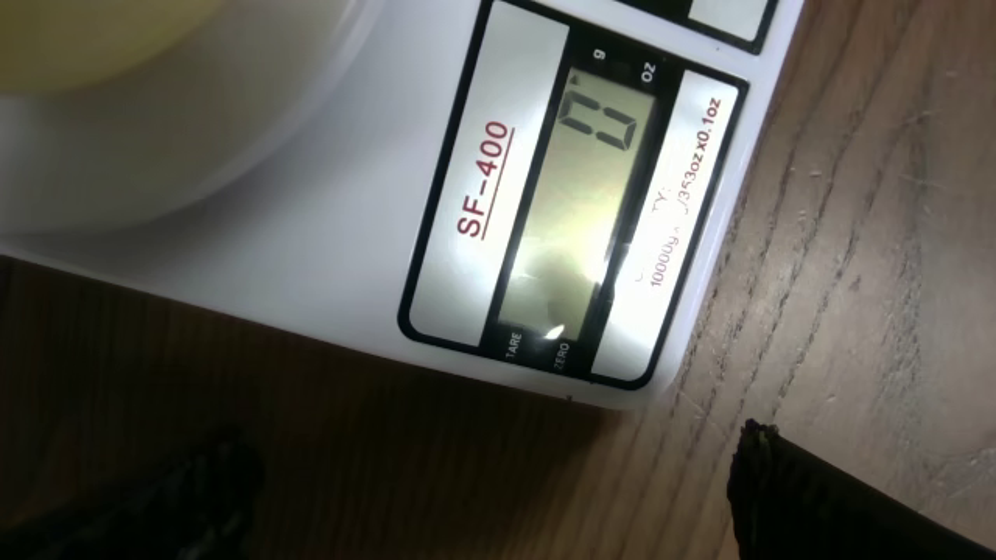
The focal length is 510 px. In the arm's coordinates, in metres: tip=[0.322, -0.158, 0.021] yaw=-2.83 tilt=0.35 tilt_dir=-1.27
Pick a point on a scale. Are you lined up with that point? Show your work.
Scale: pixel (472, 234)
Where the gripper would land: (497, 402)
Offset right in the picture ≈ -0.005 m
Offset up in the picture ≈ 0.042 m
Picture right, in the arm's axes = (cos(yaw), sin(yaw)) = (cos(-2.83), sin(-2.83)) = (-0.952, -0.307)
Picture up, in the arm's axes = (-sin(yaw), cos(yaw)) = (0.307, -0.952)
Move = offset right × picture right + offset up × picture up = -0.005 × (-0.952, -0.307) + 0.042 × (0.307, -0.952) = (0.018, -0.038) m
Goal = tip + move = (0.322, -0.158) + (0.018, -0.038) = (0.340, -0.196) m
Length of the move = √(0.018² + (-0.038)²) = 0.042 m
Lined up (within 0.02 m)? 0.042 ≥ 0.02, so no
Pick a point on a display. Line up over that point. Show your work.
Display: pixel (603, 115)
Where the gripper would land: (497, 402)
Offset right in the picture ≈ 0.020 m
Offset up in the picture ≈ 0.065 m
Picture right, in the arm's axes = (cos(yaw), sin(yaw)) = (cos(-2.83), sin(-2.83)) = (-0.952, -0.307)
Picture up, in the arm's axes = (-sin(yaw), cos(yaw)) = (0.307, -0.952)
Move = offset right × picture right + offset up × picture up = 0.020 × (-0.952, -0.307) + 0.065 × (0.307, -0.952) = (0.001, -0.068) m
Goal = tip + move = (0.322, -0.158) + (0.001, -0.068) = (0.323, -0.226) m
Length of the move = √(0.001² + (-0.068)²) = 0.068 m
Already lined up (within 0.02 m)? 0.068 ≥ 0.02, so no
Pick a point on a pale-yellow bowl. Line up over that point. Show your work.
Pale-yellow bowl: pixel (73, 41)
Where the gripper would land: (497, 402)
Offset right in the picture ≈ -0.066 m
Offset up in the picture ≈ 0.070 m
Picture right, in the arm's axes = (cos(yaw), sin(yaw)) = (cos(-2.83), sin(-2.83)) = (-0.952, -0.307)
Picture up, in the arm's axes = (-sin(yaw), cos(yaw)) = (0.307, -0.952)
Move = offset right × picture right + offset up × picture up = -0.066 × (-0.952, -0.307) + 0.070 × (0.307, -0.952) = (0.084, -0.046) m
Goal = tip + move = (0.322, -0.158) + (0.084, -0.046) = (0.406, -0.204) m
Length of the move = √(0.084² + (-0.046)²) = 0.096 m
Already lined up (within 0.02 m)? 0.096 ≥ 0.02, so no
